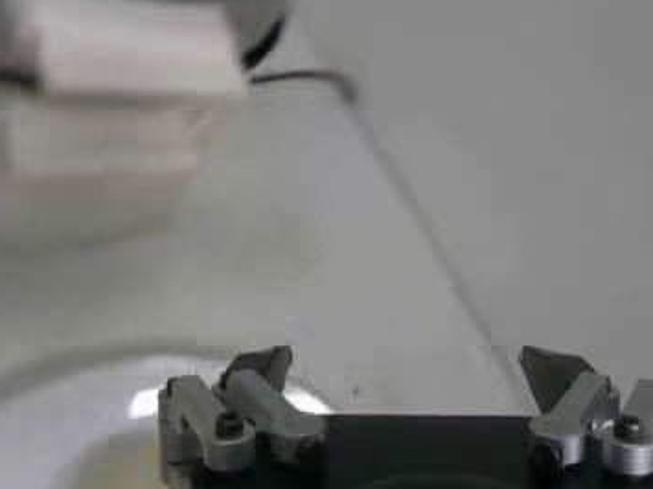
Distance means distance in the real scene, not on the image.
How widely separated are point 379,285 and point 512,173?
16.1 cm

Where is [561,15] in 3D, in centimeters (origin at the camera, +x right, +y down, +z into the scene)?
(18.6, -18.0, 45.0)

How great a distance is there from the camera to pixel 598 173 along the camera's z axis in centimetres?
44.0

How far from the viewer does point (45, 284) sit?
35.7cm

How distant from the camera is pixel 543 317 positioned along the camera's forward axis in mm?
499

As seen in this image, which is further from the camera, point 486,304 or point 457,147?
point 457,147

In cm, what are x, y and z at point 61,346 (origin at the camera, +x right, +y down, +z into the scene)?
(-13.5, 5.2, 32.5)

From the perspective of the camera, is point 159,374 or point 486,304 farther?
point 486,304

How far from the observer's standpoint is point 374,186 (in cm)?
50.5

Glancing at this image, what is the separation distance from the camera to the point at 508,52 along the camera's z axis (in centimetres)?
49.8

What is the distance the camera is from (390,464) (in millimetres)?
148

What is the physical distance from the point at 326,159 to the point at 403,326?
5.90 inches

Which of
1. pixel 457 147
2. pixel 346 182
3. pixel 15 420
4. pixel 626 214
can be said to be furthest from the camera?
pixel 457 147

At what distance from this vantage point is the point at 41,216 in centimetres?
37.3

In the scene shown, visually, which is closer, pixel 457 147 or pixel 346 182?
pixel 346 182

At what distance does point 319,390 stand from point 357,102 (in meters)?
0.279

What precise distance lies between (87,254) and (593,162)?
14.19 inches

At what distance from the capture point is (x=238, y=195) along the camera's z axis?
44.1cm

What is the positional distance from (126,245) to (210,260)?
0.175 ft

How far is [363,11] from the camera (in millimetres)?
618

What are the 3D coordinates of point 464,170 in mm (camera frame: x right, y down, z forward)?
(130, -70, 554)

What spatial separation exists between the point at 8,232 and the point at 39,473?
137mm

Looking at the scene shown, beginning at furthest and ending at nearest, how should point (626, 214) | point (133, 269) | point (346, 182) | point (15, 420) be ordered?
point (346, 182), point (626, 214), point (133, 269), point (15, 420)
